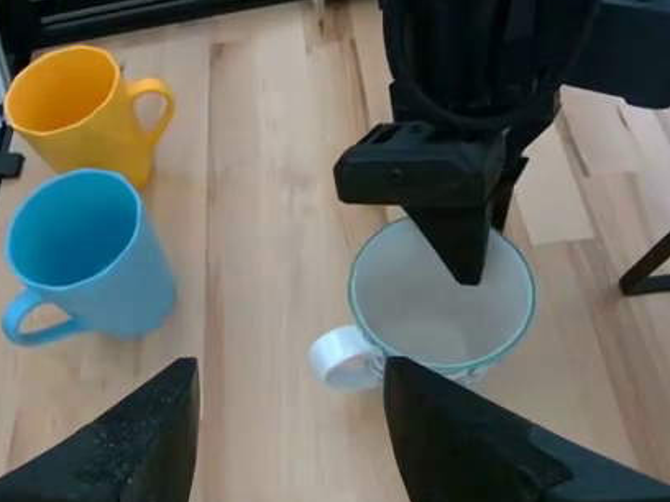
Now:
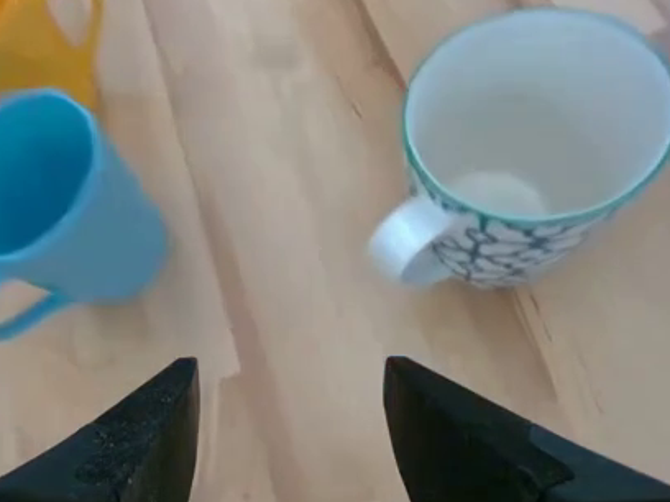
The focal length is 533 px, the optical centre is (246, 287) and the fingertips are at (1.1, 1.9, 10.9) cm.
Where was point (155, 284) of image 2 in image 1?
[155, 330]
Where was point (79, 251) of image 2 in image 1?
[105, 297]
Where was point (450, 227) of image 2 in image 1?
[370, 353]
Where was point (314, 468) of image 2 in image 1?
out of view
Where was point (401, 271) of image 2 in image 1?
[324, 378]
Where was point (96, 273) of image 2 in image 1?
[112, 314]
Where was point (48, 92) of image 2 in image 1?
[116, 176]
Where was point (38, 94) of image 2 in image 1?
[109, 174]
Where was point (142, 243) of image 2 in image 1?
[153, 299]
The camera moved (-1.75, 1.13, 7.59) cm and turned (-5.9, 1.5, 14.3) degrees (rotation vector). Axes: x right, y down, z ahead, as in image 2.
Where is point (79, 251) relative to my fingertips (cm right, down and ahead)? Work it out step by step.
Match in image 1: (105, 297)
Lens distortion: small
With the camera's turn undone = (105, 297) rotated by (5.9, -1.5, -14.3) degrees = (90, 279)
Parallax in y = 279 - 251 = 28 px
Pixels from centre = 279 - 287 = -8 px
Depth = (focal length * move down - pixels from centre * move ahead) / parallax = (533 * 1.13 - (-8) * 7.59) / 28 = (602.29 - (-60.72)) / 28 = 663.01 / 28 = 23.7 cm
Right of the camera = (x - centre x) * depth / focal length = (79 - 246) * 23.7 / 533 = -7.4 cm
Down from the camera = (y - centre y) * depth / focal length = (251 - 287) * 23.7 / 533 = -1.6 cm
Offset = (right, down, depth) - fingertips = (-7.4, -1.6, 23.7) - (1.1, 1.9, 10.9) = (-8.5, -3.5, 12.8) cm
Is that point where the fingertips would close? no
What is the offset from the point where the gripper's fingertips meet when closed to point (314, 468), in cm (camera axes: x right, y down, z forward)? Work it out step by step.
Match in image 1: out of view, so can't triangulate
Depth ~ 26.1 cm
Right of the camera = (x - centre x) * depth / focal length = (314 - 246) * 26.1 / 533 = 3.3 cm
Down from the camera = (y - centre y) * depth / focal length = (468 - 287) * 26.1 / 533 = 8.9 cm
Offset = (right, down, depth) - fingertips = (3.3, 8.9, 26.1) - (1.1, 1.9, 10.9) = (2.2, 7.0, 15.2) cm
Is that point where the fingertips would close? no
